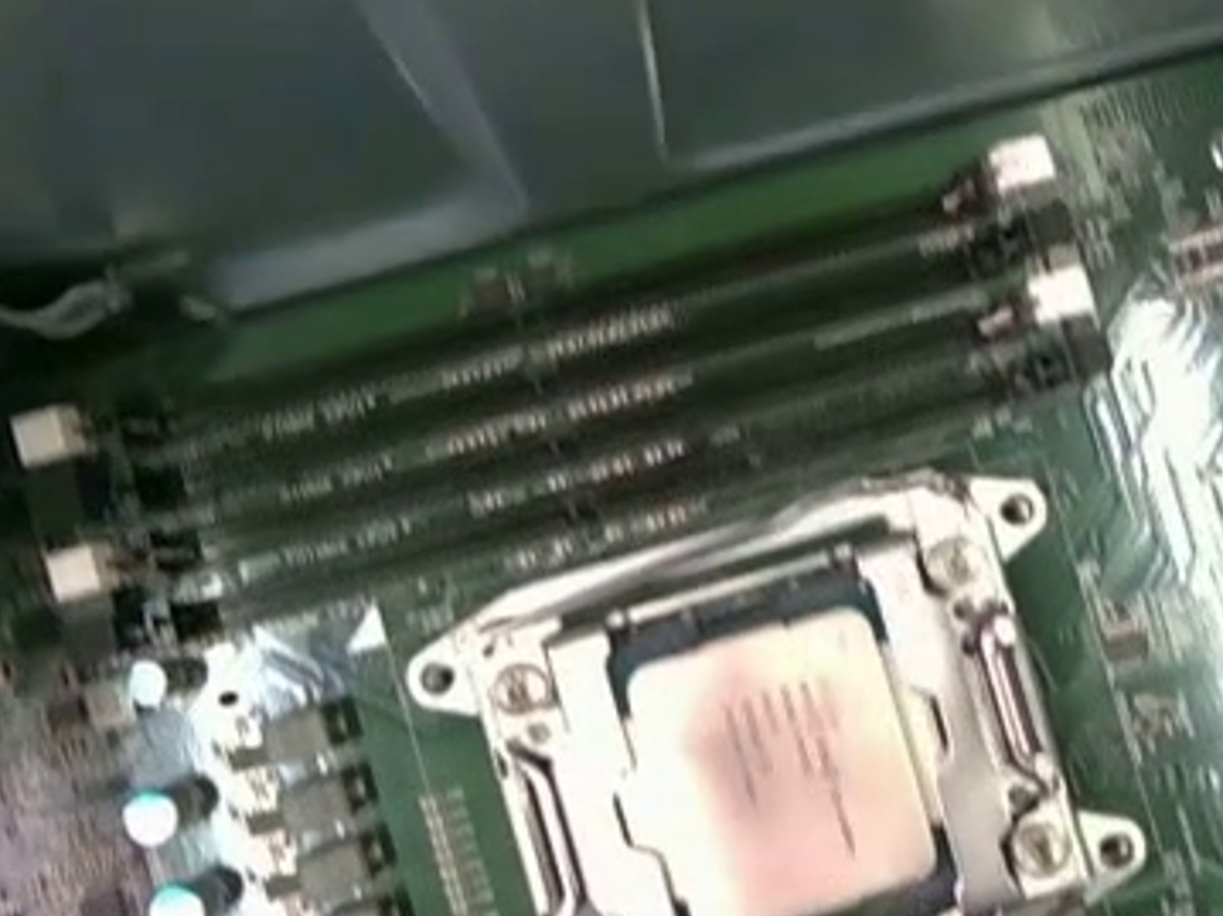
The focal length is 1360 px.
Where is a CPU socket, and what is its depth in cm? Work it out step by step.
Position in the image: (771, 733)
Edges: (519, 840), (1038, 696)
Size in pixels = sqrt((1038 - 519)**2 + (840 - 696)**2) = 539 px
True size ~ 8.3 cm
Depth = focal length * true size / size in pixels = 1360 * 8.3 / 539 = 20.9 cm
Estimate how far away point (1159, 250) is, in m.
0.222
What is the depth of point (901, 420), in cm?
21.6
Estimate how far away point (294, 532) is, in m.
0.211
